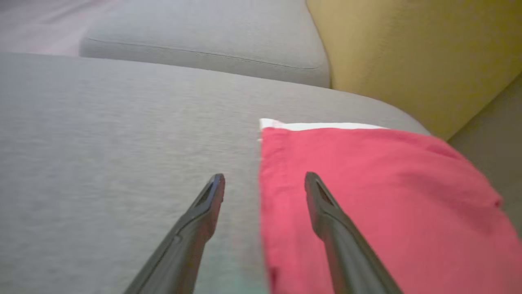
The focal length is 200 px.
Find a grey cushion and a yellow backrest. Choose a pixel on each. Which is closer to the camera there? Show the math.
Grey cushion: pixel (251, 38), depth ≈ 42.9 cm
Yellow backrest: pixel (425, 54), depth ≈ 32.3 cm
Depths: 32.3 < 42.9
Answer: yellow backrest
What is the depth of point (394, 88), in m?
0.372
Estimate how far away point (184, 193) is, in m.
0.142
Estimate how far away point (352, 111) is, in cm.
26.9
